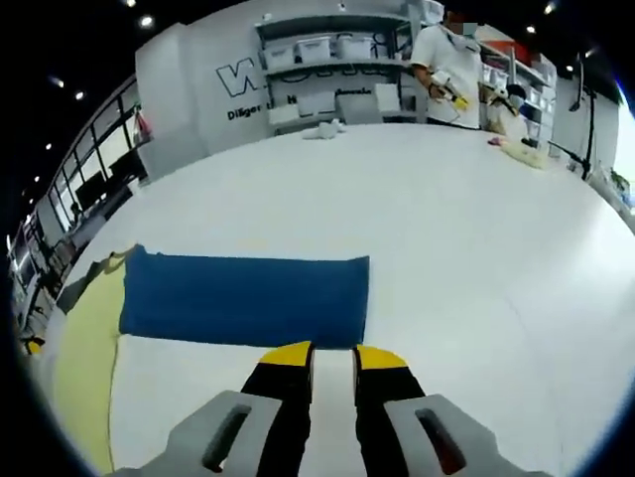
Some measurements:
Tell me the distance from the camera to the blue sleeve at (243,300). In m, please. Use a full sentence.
The blue sleeve at (243,300) sits 0.183 m from the camera.
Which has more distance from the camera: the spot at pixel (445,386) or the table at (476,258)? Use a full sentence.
In terms of distance to the camera, between the table at (476,258) and the spot at pixel (445,386) the larger belongs to the table at (476,258).
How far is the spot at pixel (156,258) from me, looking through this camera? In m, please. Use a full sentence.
The spot at pixel (156,258) sits 0.245 m from the camera.
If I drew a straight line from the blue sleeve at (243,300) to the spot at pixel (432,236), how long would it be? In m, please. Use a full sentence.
The Euclidean distance from the blue sleeve at (243,300) to the spot at pixel (432,236) measures 0.214 m.
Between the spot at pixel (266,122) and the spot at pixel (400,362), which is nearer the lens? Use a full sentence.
Looking at the spot at pixel (400,362) and the spot at pixel (266,122), the camera sits closer to the spot at pixel (400,362).
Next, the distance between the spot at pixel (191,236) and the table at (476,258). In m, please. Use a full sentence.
Measured in 3D, the distance from the spot at pixel (191,236) to the table at (476,258) is 0.400 m.
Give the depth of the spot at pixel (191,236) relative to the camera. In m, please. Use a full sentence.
The z-distance from the camera to the spot at pixel (191,236) is 0.291 m.
